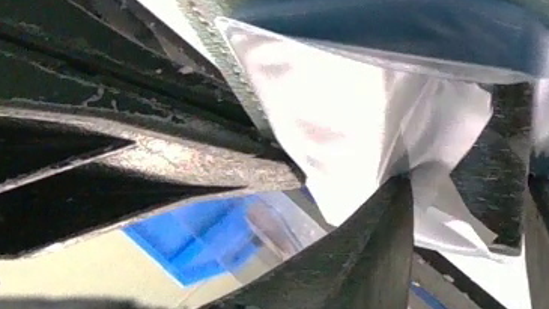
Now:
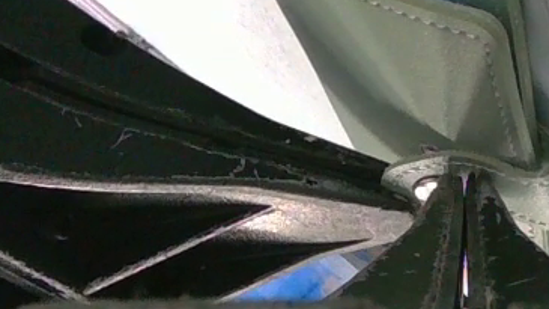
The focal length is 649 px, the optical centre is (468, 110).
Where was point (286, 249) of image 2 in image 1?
moved
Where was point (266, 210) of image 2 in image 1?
moved
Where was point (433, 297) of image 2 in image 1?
on the gripper
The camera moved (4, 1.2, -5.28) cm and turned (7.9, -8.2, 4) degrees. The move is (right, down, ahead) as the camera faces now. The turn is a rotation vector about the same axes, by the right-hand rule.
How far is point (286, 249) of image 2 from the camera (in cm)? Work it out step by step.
Match in image 1: it moved, so can't triangulate
Depth by eye ≈ 16.3 cm
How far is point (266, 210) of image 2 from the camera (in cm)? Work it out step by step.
Match in image 1: it moved, so can't triangulate
Depth by eye ≈ 14.8 cm
